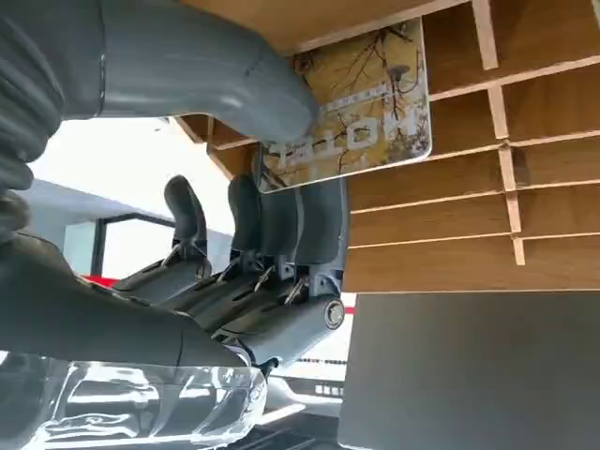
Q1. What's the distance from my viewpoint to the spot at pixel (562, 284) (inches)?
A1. roughly 6.8 inches

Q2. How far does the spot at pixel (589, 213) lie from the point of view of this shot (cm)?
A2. roughly 15.3 centimeters

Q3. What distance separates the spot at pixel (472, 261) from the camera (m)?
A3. roughly 0.193 meters

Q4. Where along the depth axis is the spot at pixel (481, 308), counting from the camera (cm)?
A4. roughly 27.3 centimeters

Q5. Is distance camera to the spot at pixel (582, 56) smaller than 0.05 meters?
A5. no

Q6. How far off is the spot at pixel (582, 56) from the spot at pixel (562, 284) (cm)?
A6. roughly 10.9 centimeters

